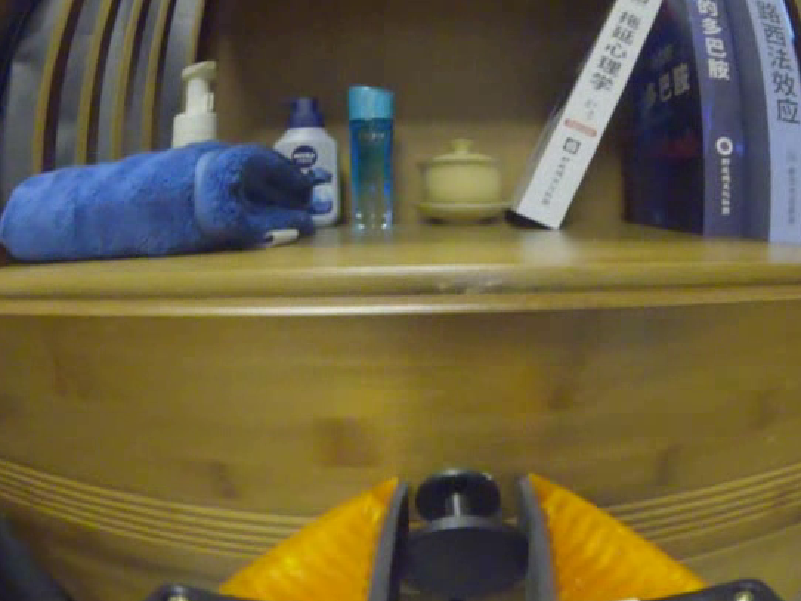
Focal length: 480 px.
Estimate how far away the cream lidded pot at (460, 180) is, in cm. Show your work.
Physical size ≈ 6.6 cm
Edges: (421, 181), (501, 181)
Size in the image = 501 − 421 = 80 px
Depth = focal length × physical size / size in the image = 480 × 6.6 / 80 = 39.6 cm
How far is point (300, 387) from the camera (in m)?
0.138
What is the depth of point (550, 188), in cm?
32.9
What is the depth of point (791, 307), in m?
0.147
